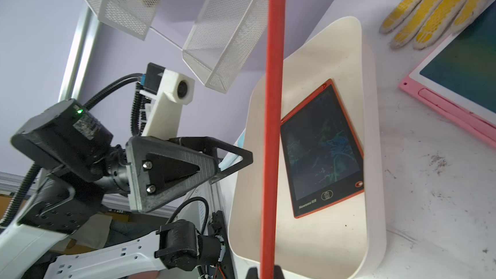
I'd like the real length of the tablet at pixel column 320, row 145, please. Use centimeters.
22.1 cm.

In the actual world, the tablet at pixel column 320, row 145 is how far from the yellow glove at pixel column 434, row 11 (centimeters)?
23.2 cm.

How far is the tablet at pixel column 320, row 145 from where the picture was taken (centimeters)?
35.6 cm.

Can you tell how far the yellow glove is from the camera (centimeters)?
27.5 cm.

